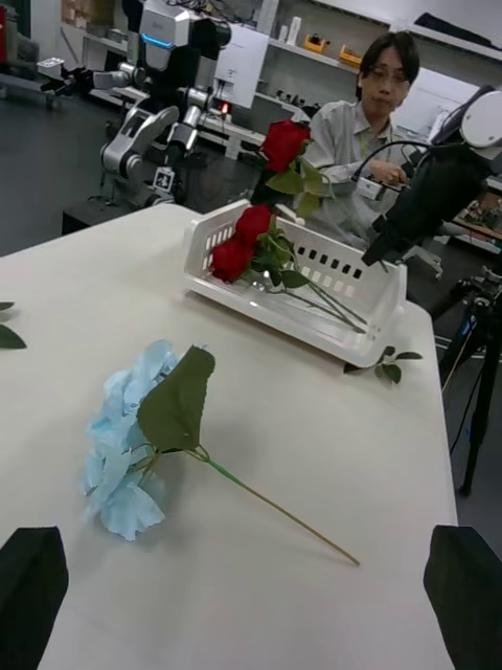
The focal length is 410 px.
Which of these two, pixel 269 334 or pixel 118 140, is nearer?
pixel 269 334

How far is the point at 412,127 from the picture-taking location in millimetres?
2300

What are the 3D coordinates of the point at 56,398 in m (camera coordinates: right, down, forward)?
(-0.208, 0.069, 0.443)

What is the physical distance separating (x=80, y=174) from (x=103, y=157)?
1.601 metres

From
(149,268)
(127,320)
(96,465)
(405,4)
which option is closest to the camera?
(96,465)

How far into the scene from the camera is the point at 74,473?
1.241ft

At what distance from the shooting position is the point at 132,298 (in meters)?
0.649

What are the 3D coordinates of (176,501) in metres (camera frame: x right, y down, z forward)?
(-0.068, 0.157, 0.384)

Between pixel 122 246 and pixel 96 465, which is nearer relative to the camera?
pixel 96 465

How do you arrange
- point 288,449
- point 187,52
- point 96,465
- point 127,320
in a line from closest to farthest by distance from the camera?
point 96,465 < point 288,449 < point 127,320 < point 187,52

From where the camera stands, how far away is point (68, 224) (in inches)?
87.70

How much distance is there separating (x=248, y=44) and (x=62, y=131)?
8.569 feet

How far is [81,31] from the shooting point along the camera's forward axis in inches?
207.69

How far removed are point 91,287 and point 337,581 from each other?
51.9cm

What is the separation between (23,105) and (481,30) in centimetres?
509.3

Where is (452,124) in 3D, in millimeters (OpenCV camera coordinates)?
(283, -294, 564)

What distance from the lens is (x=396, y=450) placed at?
0.534 m

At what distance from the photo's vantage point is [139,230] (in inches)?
34.33

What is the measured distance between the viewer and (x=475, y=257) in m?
4.860

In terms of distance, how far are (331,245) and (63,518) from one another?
67.8cm

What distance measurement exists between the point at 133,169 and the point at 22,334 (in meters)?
1.706

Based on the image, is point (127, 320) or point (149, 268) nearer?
point (127, 320)

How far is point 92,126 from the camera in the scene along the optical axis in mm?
4777
